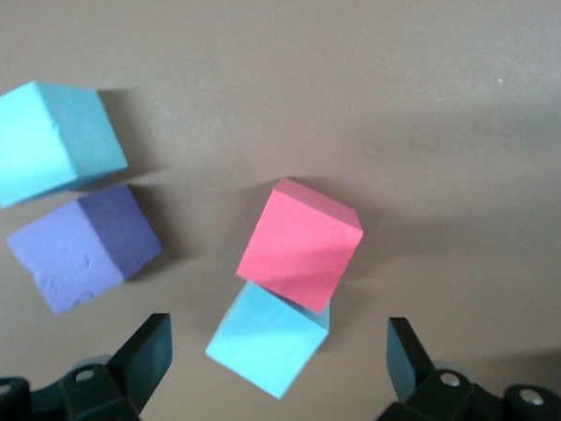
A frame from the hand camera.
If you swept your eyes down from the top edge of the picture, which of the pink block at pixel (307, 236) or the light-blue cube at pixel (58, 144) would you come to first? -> the light-blue cube
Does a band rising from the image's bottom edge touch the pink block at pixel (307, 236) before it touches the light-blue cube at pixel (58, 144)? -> yes
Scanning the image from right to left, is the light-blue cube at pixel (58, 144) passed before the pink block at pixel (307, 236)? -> no
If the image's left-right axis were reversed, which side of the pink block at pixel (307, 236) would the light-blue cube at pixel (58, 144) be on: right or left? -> right
